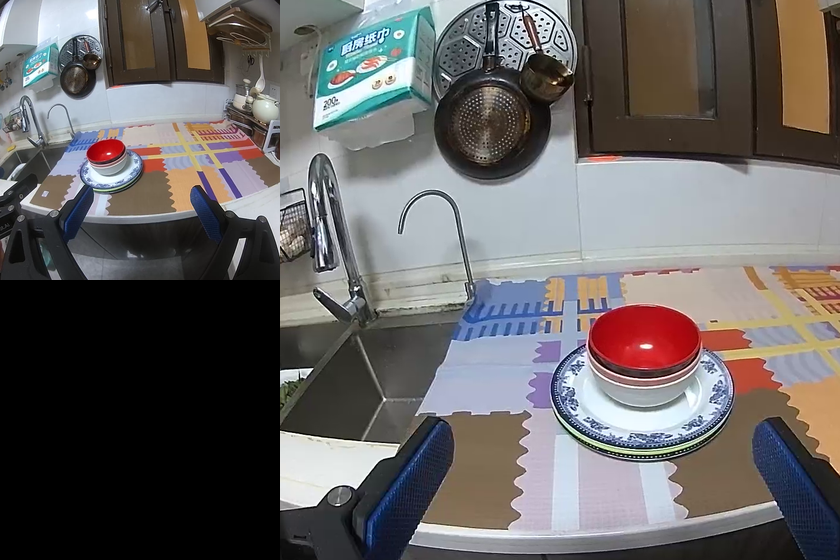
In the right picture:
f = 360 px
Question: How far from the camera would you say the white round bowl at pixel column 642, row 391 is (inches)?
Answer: 14 in from the camera.

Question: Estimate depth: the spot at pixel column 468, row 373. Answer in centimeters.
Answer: I'd say 50 cm.

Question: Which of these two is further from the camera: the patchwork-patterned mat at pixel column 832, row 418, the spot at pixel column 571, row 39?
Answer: The spot at pixel column 571, row 39, I'd say.

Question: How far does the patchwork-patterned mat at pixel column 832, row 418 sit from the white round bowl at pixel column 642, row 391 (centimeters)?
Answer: Looks like 25 cm.

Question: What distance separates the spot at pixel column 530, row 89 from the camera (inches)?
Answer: Its depth is about 23 in.

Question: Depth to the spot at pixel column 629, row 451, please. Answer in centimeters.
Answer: Maybe 32 cm.

